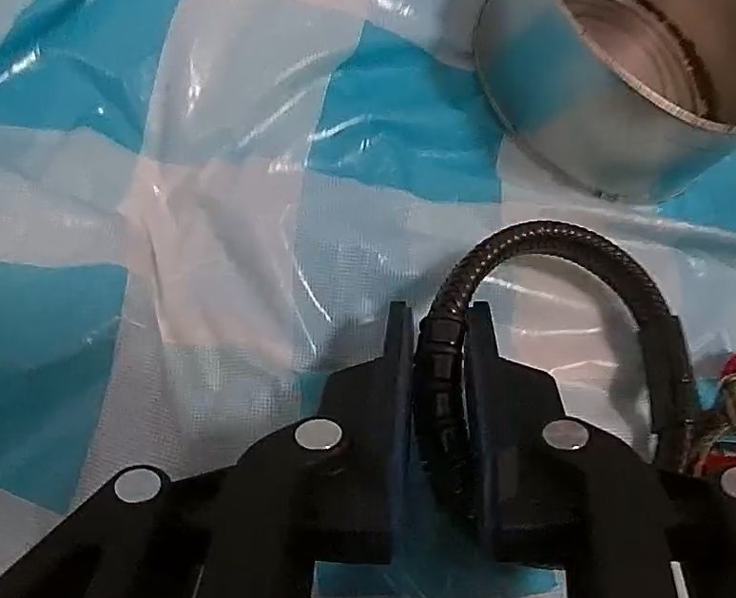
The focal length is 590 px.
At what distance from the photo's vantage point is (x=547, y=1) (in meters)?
0.128

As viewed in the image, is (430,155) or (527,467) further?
(430,155)

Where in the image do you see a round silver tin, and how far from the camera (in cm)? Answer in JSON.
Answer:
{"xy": [630, 49], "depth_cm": 17.9}

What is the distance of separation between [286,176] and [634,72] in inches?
4.94

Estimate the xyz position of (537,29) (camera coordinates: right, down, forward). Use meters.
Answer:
(0.043, -0.068, 0.134)

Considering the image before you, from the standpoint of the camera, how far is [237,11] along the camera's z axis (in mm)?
152

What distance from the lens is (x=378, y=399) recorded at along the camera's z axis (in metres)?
0.094

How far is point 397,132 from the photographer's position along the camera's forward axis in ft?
0.526

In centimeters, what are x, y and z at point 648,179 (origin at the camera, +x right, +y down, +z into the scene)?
(8.1, -3.2, 15.3)

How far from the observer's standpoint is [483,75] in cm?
16.6

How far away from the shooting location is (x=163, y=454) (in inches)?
4.20

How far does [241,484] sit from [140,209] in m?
0.088

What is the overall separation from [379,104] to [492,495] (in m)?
0.120

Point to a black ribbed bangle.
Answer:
[559, 316]

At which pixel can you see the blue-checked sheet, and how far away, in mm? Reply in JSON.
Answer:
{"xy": [150, 144], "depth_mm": 147}

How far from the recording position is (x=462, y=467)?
0.108 metres

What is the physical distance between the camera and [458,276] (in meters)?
0.130

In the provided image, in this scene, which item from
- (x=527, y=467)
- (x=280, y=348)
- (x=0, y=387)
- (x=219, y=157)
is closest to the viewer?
(x=527, y=467)

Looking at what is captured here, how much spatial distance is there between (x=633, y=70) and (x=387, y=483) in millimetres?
168
